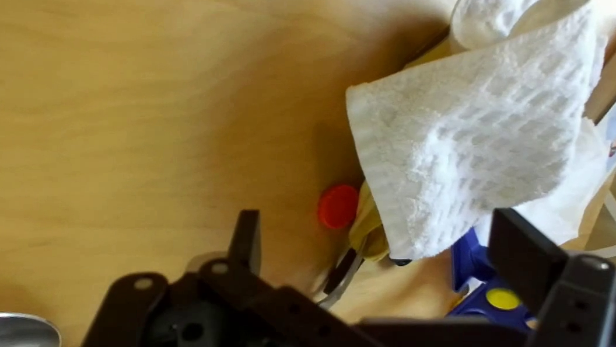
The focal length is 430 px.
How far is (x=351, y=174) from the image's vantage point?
0.290 m

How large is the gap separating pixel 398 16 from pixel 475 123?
0.274 feet

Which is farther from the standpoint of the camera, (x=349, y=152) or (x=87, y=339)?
(x=349, y=152)

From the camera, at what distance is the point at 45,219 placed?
0.626ft

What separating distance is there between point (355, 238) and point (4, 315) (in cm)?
20.3

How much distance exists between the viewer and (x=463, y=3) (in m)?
0.224

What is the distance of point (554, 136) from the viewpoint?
25.5cm

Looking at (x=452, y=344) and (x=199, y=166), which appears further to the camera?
(x=199, y=166)

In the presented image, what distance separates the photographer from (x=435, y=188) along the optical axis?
25.0 cm

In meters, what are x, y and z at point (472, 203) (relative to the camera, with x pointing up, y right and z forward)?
(-0.019, 0.109, 0.287)

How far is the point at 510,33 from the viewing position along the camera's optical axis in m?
0.228

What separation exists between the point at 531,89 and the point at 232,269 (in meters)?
0.189

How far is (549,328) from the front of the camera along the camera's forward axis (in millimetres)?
85

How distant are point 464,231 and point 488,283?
109 mm

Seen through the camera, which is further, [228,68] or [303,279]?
[303,279]

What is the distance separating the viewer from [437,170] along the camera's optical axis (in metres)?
0.246

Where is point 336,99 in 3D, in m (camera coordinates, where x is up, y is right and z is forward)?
(0.045, 0.017, 0.261)

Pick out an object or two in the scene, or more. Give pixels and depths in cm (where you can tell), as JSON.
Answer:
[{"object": "red disc", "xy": [337, 206], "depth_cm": 29.0}, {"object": "yellow disc", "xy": [503, 298]}, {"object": "crumpled white cloth", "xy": [469, 139], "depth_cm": 24.8}]
